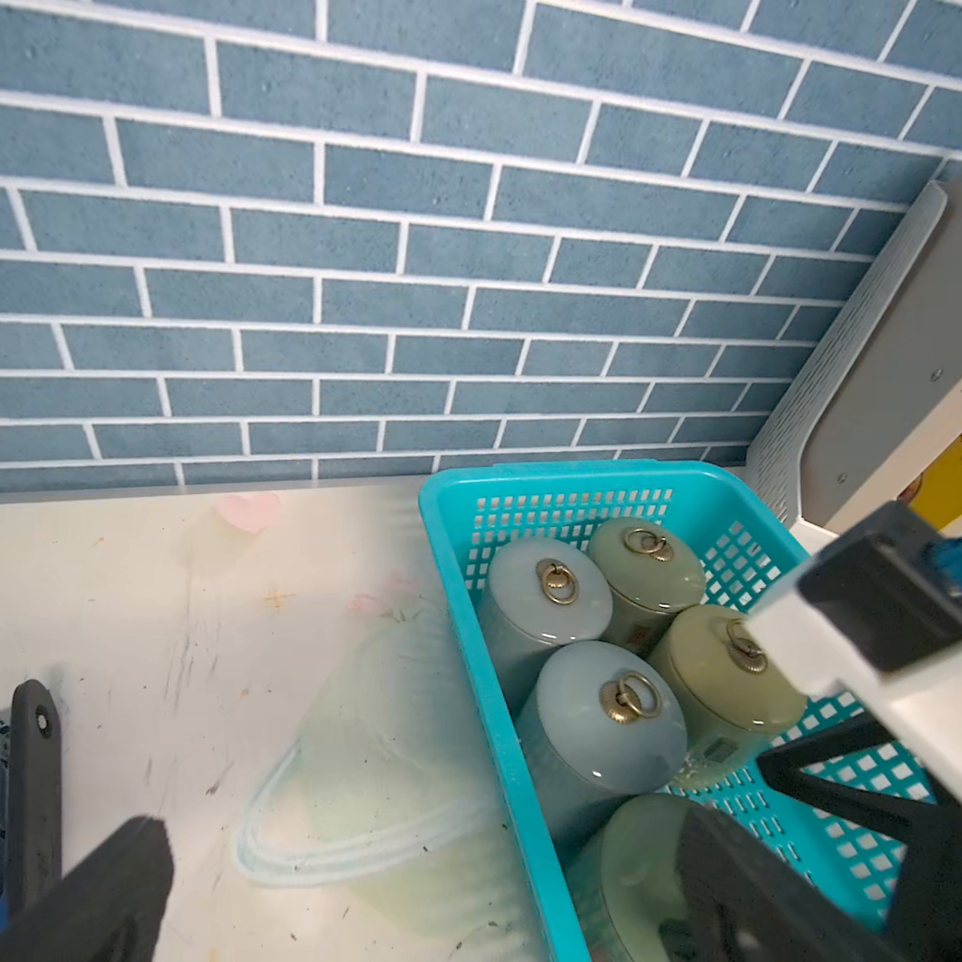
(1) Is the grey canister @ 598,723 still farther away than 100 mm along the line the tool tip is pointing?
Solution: Yes.
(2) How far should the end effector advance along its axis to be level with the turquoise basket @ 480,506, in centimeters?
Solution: 28.4 cm.
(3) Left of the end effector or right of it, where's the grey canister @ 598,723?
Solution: Right.
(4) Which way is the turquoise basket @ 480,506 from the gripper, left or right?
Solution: Right.
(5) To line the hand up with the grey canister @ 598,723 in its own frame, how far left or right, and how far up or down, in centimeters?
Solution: 8.8 cm right, 12.2 cm down.
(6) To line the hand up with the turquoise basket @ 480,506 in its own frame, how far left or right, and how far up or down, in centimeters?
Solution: 4.0 cm right, 8.1 cm down.
